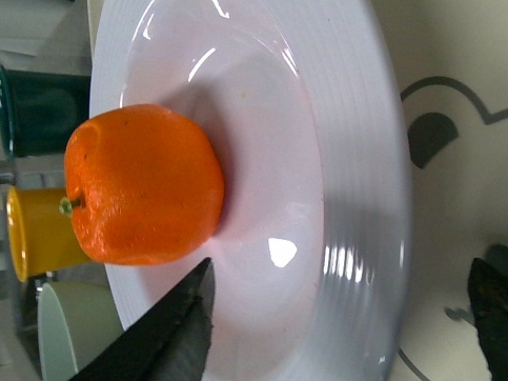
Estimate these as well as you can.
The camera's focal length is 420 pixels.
the orange real width (mm): 64
depth order the plate vs the orange - farther: orange
